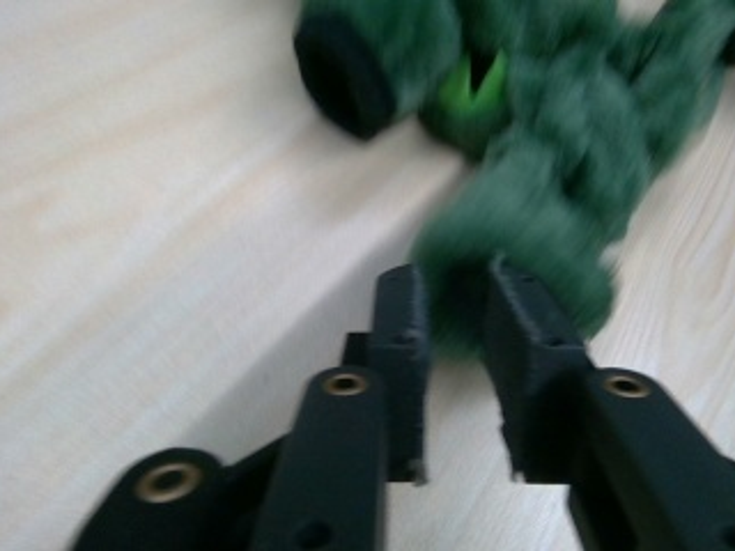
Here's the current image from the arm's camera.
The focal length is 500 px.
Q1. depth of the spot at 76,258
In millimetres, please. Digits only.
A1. 150

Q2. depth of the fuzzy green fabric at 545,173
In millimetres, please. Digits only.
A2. 143

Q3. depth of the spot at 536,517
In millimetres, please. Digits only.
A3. 130

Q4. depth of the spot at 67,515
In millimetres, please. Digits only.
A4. 119

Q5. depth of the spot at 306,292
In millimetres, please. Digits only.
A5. 154

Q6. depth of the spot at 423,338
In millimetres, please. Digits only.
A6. 83

